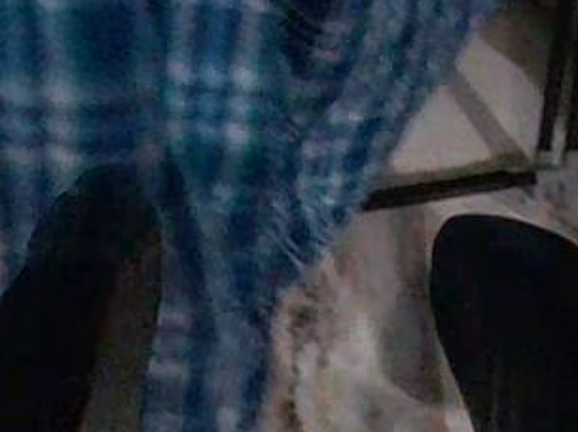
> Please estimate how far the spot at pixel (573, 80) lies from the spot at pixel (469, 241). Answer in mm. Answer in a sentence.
The segment joining the spot at pixel (573, 80) and the spot at pixel (469, 241) has a length of 816 mm.
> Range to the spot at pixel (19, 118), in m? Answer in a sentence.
The spot at pixel (19, 118) sits 0.113 m from the camera.
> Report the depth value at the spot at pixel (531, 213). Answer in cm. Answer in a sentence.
The depth of the spot at pixel (531, 213) is 86.3 cm.
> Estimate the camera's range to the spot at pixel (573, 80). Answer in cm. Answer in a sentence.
From where the picture was taken, the spot at pixel (573, 80) is about 84.2 cm away.
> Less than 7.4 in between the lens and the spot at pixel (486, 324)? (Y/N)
Y.
